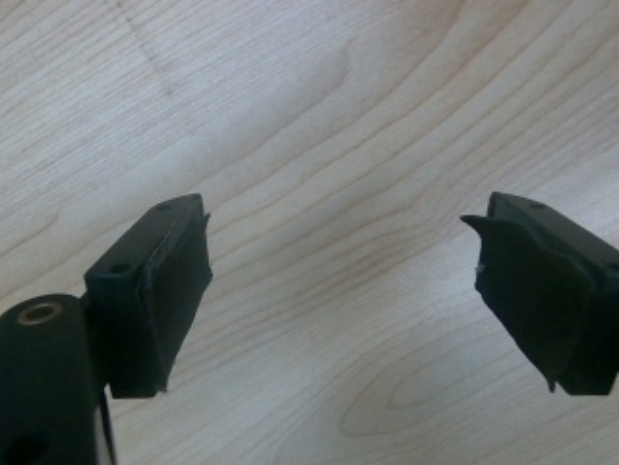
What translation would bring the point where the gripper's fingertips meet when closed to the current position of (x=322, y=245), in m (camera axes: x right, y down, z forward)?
(-0.001, 0.009, 0.056)

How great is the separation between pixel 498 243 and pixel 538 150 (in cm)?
7.9

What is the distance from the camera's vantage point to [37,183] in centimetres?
17.1

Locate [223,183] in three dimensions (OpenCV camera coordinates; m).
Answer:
(-0.034, -0.019, 0.166)

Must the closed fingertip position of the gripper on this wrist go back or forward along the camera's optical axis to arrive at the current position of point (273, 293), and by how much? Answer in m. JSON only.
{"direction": "forward", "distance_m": 0.057}

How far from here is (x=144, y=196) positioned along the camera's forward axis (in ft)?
0.551

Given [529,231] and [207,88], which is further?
[207,88]

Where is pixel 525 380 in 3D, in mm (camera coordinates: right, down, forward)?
(83, 57, 159)

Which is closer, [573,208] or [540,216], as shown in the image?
[540,216]

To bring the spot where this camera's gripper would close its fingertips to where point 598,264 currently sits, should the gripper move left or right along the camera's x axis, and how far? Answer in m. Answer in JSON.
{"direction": "right", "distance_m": 0.044}

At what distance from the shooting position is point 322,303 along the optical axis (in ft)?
0.536

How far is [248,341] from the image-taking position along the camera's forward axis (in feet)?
0.543

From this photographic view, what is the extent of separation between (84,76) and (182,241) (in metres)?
0.118

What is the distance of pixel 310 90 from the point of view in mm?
163

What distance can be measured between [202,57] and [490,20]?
11.2cm

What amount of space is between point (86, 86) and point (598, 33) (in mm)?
200

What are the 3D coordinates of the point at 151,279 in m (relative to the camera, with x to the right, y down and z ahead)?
(-0.029, 0.009, 0.077)

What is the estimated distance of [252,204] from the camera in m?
0.165

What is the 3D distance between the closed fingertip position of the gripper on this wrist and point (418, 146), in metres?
0.070

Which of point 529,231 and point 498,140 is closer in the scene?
point 529,231

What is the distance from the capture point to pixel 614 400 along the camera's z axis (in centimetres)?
15.6

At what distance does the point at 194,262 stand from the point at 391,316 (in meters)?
0.089

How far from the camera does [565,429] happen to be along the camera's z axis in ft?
0.518

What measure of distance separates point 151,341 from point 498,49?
15.7cm

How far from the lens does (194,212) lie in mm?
103
